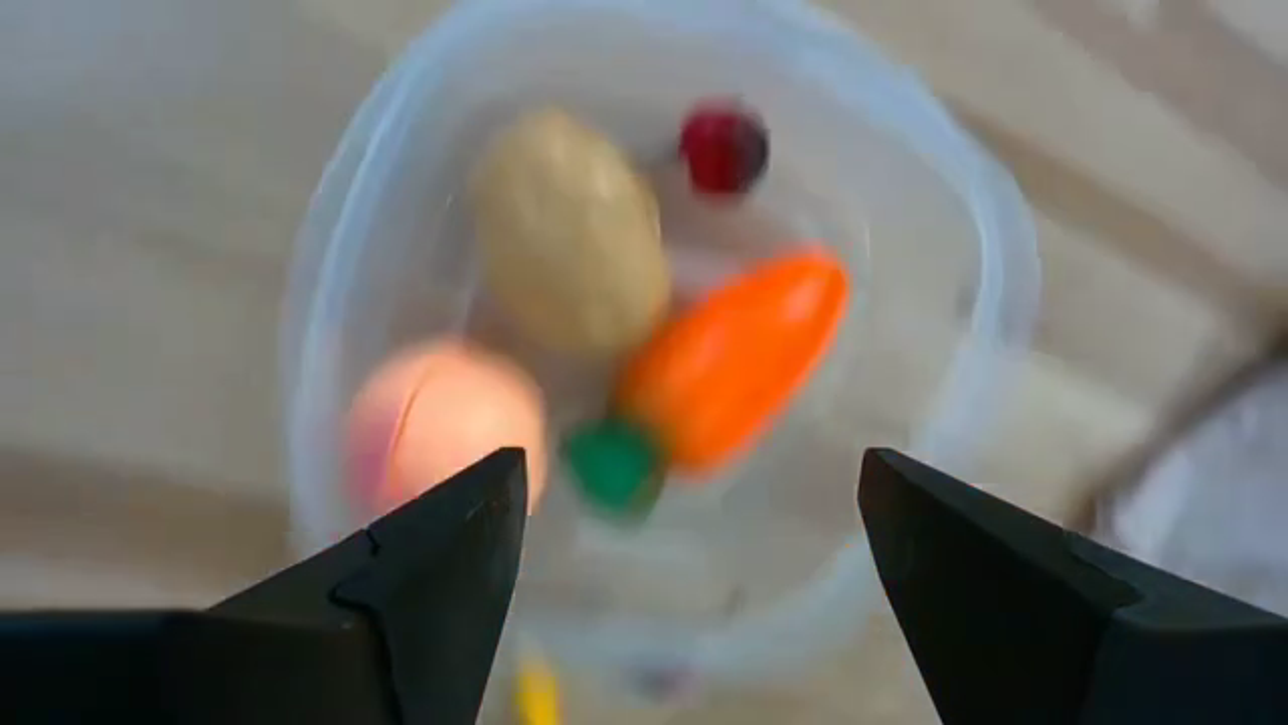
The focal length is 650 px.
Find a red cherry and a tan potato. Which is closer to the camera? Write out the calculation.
Red cherry: at (723, 146), depth ≈ 15.9 cm
Tan potato: at (568, 226), depth ≈ 13.8 cm
Depths: 13.8 < 15.9
Closer to the camera: tan potato
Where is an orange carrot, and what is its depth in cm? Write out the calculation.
Pixel: (735, 357)
Endpoints: (590, 503), (834, 258)
Apparent span = √((834 - 590)² + (503 - 258)²) = 346 px
True span ≈ 9.2 cm
Distance from the camera = focal length × true span / apparent span = 650 × 9.2 / 346 = 17.3 cm
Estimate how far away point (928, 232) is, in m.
0.209
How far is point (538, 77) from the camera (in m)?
0.171
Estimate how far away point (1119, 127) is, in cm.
20.9
